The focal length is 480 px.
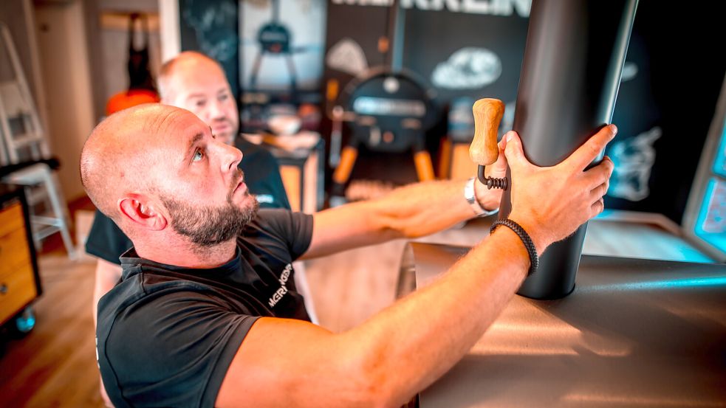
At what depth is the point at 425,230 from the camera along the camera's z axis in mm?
1266

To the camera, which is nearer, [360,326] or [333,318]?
[360,326]

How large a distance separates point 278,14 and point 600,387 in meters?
4.50

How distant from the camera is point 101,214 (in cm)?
148

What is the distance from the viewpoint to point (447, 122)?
15.4ft

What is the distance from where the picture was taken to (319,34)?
4.58 m

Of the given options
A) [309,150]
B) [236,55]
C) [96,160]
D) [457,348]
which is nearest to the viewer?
[457,348]

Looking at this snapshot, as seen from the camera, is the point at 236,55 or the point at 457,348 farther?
the point at 236,55

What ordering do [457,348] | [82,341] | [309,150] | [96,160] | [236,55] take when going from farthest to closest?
[236,55] → [309,150] → [82,341] → [96,160] → [457,348]

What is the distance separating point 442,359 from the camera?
0.68 metres

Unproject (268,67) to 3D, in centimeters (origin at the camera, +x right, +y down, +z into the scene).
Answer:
(-92, -133, 464)

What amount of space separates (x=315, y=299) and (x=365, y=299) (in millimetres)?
329

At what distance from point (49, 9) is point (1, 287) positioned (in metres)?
3.09

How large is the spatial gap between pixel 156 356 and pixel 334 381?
0.32 meters

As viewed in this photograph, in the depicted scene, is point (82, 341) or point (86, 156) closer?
point (86, 156)

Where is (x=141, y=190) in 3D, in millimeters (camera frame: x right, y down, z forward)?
(-447, -27, 965)

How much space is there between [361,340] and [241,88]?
4.35 metres

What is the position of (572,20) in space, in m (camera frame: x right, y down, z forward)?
(0.30, -0.26, 0.69)

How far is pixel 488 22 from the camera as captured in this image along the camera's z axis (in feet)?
14.5

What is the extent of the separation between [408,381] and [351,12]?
4278 millimetres

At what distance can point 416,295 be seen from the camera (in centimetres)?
74

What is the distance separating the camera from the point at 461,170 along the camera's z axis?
4438 millimetres

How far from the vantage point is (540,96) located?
29.0 inches
